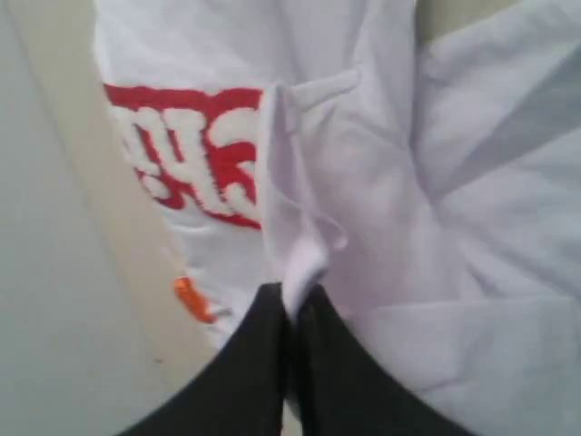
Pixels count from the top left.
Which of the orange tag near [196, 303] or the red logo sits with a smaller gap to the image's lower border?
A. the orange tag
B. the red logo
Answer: A
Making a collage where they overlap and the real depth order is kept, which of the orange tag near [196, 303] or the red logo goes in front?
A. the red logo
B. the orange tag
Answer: A
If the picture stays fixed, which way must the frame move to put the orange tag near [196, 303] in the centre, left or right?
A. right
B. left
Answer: B
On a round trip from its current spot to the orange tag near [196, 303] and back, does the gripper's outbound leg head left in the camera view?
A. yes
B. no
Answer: A
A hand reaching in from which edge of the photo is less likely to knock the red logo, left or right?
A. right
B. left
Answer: A
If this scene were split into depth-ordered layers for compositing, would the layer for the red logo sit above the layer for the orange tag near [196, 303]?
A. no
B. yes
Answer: B
